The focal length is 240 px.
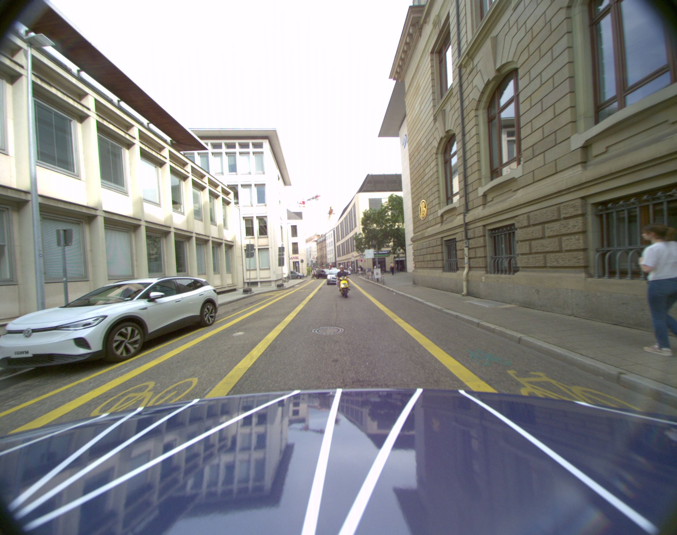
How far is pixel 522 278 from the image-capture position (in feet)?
22.8

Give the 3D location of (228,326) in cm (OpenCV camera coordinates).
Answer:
(-370, 185, 788)

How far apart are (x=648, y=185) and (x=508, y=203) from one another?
3.37 m

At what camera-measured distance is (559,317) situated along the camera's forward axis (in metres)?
5.81

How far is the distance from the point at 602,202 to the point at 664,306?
9.21 feet

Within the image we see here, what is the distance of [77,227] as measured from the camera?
337 inches

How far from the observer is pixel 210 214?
693 inches

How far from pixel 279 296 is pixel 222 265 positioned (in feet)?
19.6

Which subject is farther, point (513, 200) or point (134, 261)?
point (134, 261)

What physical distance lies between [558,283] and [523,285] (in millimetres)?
1096

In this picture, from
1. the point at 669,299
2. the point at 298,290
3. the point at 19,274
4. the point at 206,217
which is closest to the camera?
the point at 669,299

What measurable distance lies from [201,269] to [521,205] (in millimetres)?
17444

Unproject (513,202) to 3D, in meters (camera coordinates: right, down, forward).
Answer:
(5.29, -2.06, 7.24)

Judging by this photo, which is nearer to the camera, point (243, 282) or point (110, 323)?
point (110, 323)

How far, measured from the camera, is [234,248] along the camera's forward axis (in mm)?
20668

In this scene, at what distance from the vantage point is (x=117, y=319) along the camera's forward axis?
459cm

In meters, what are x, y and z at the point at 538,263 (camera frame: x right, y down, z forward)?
(5.38, -0.19, 6.45)

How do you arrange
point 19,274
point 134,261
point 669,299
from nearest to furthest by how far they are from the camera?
point 669,299 < point 19,274 < point 134,261

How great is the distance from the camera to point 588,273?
5.30 metres

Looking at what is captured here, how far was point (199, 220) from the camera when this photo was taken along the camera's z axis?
640 inches

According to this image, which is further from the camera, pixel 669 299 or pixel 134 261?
pixel 134 261

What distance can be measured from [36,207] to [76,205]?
160 centimetres

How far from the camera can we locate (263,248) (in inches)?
928
